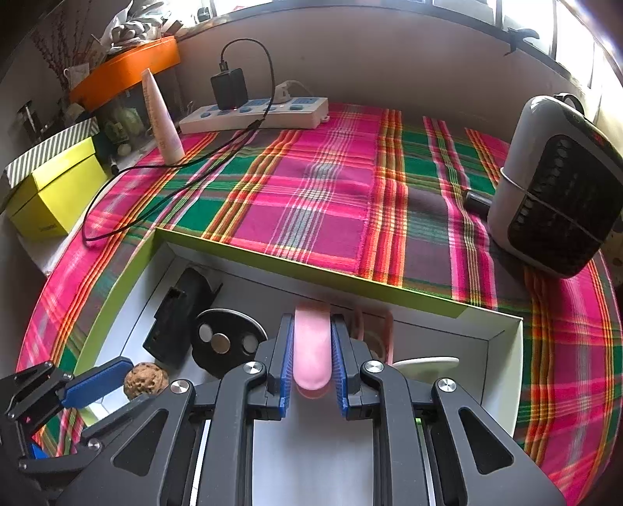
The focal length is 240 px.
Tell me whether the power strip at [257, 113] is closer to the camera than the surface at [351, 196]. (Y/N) N
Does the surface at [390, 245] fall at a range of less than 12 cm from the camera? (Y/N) N
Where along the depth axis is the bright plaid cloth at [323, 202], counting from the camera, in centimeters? 19.4 cm
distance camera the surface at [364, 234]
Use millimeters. 172 mm
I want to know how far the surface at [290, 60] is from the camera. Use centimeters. 33.2 cm
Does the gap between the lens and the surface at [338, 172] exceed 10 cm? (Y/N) Y
